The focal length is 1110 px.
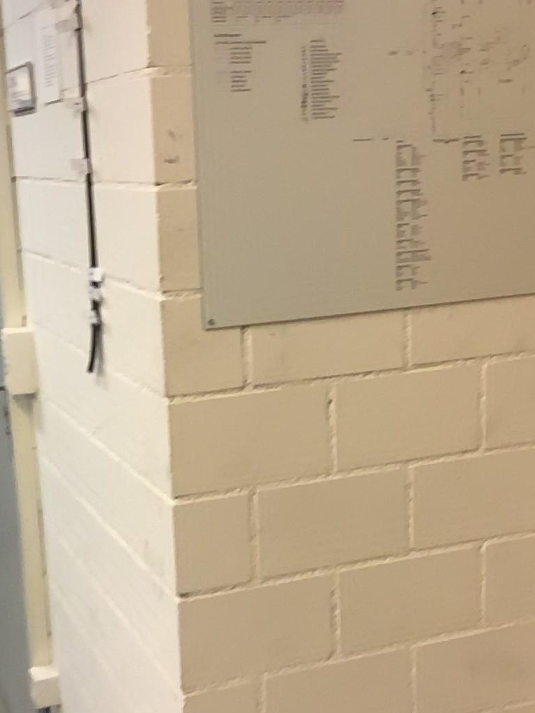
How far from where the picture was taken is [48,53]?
1891 millimetres

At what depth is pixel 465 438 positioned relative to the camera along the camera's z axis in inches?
69.3

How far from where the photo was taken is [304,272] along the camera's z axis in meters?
1.59

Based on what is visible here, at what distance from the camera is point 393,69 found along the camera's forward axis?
1591mm

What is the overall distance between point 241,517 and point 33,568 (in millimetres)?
986

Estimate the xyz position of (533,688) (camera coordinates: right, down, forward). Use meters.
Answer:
(0.45, 0.56, 1.90)

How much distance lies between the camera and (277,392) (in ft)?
5.26

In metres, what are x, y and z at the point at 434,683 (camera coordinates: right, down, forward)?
(0.27, 0.53, 1.81)

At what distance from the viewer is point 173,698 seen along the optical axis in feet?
5.25

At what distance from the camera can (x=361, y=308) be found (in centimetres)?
164

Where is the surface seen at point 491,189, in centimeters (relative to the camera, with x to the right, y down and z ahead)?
(34, -25, 171)

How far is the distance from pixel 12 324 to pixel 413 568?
3.29 feet

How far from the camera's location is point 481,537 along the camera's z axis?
1808 mm

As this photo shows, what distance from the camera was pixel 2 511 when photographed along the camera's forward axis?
8.39 feet

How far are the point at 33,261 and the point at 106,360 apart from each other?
0.48 meters
